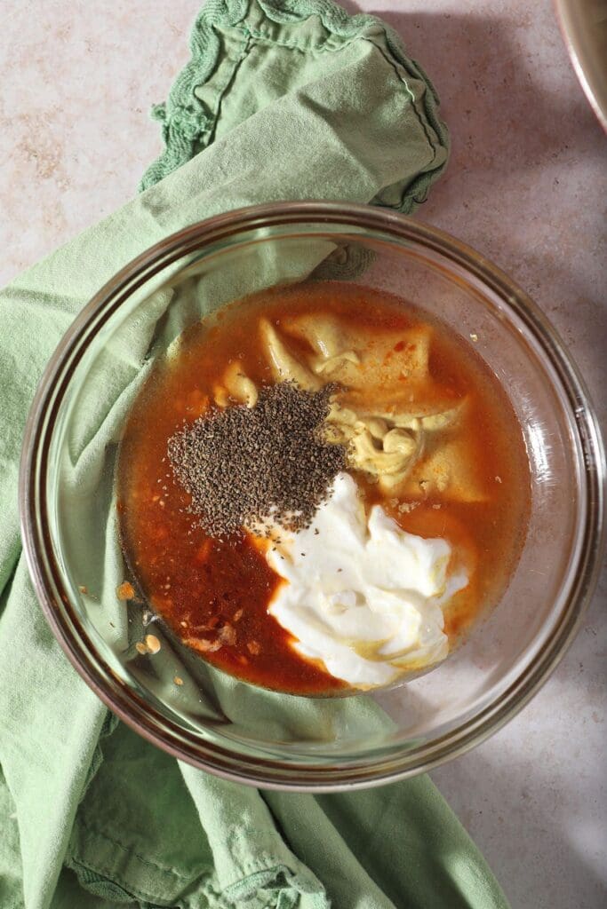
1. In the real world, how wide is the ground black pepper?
~0.046 m
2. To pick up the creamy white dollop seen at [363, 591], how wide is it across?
~0.058 m
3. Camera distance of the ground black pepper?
~0.422 m
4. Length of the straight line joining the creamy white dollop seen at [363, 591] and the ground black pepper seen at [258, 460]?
~0.053 m
